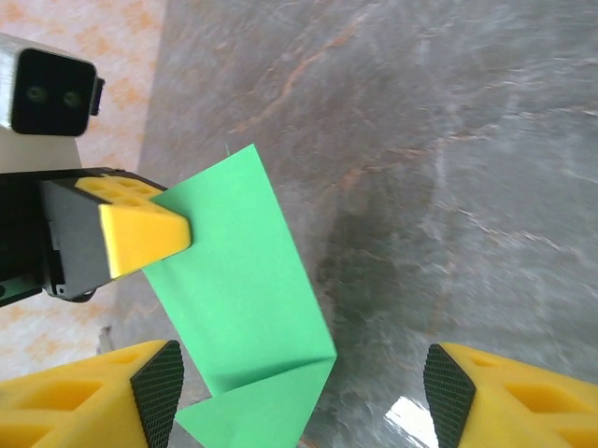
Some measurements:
What is the depth value of the point at 372,235? A rough figure will do. Reply in plain English.
The depth is 206 mm.
How far is the point at 24,352 from the point at 91,78? A rough figure will do. Reply in plain English.
Somewhere around 690 mm.
How far is it from the point at 372,235 over to the point at 533,323? A rough figure will do. Reply in plain English.
My estimate is 89 mm.
